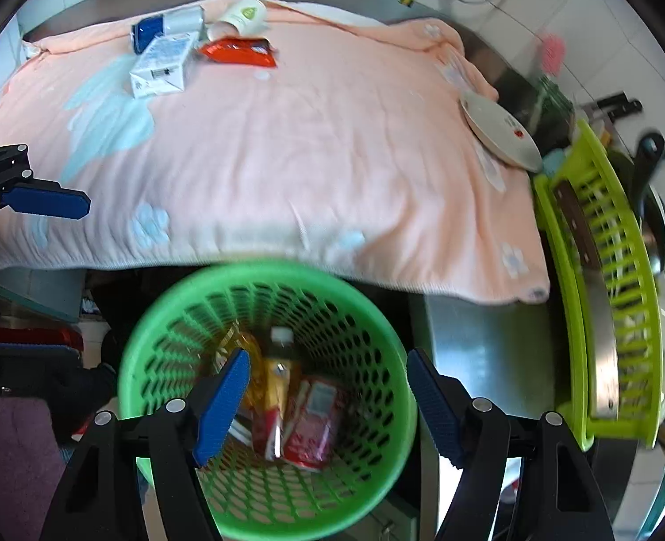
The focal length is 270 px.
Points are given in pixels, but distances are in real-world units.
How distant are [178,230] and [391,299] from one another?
8.58 inches

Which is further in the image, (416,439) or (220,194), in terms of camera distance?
(416,439)

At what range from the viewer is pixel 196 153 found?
0.21 metres

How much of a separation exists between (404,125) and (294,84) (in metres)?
0.14

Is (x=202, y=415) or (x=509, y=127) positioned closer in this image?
(x=202, y=415)

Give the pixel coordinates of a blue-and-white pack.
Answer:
(168, 25)

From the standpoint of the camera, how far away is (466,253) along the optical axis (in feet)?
0.79

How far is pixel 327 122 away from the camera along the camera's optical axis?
0.26 meters

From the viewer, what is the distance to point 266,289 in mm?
256

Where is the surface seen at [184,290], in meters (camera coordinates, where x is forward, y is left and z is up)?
(0.203, 0.124, -0.016)

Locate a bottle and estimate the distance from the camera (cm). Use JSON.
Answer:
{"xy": [278, 379], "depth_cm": 31.7}

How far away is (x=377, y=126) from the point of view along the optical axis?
0.28 m

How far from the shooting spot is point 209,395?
78mm

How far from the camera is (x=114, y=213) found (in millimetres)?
171

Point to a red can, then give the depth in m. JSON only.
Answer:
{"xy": [312, 417], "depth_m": 0.270}

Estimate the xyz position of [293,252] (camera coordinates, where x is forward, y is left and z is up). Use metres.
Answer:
(0.245, 0.036, 0.017)

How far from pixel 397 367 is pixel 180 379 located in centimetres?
24.8

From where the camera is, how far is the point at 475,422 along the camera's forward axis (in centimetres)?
6.5

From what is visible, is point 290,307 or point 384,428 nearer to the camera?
point 384,428

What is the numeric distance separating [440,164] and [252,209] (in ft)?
0.72
